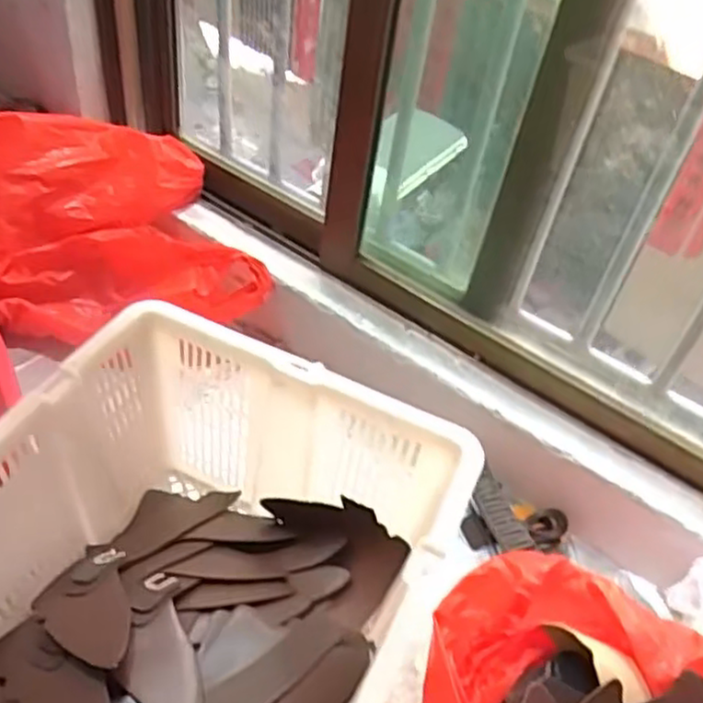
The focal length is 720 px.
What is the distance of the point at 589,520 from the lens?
832 mm

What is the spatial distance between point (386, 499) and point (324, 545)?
0.073 meters

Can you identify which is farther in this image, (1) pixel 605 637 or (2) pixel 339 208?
(2) pixel 339 208

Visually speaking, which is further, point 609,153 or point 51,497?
point 609,153

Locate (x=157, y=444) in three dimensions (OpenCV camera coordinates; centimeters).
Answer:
(-17.3, 8.3, 62.8)

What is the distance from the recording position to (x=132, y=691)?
0.435 metres

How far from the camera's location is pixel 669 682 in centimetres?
61.0

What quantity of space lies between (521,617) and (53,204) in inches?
30.11

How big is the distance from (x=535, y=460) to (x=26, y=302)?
26.47 inches

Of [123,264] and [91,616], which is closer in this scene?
[91,616]

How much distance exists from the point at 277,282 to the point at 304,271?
0.039 meters

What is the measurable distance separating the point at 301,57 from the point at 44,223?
1.322 ft

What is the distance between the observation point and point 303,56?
2.853 feet

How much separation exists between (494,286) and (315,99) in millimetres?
317

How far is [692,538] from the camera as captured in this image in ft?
2.459

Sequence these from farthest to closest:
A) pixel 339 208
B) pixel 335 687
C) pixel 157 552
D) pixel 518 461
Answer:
pixel 339 208 > pixel 518 461 > pixel 157 552 > pixel 335 687

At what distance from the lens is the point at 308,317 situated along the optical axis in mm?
931

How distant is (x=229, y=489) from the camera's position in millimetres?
632

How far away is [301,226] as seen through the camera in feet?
3.307

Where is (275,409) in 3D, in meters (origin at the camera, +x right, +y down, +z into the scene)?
(-0.059, 0.045, 0.551)

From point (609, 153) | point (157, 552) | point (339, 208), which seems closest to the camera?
point (157, 552)

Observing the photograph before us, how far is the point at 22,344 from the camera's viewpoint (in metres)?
0.950

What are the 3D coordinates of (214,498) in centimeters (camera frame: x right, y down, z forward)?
(-12.3, 13.2, 63.7)
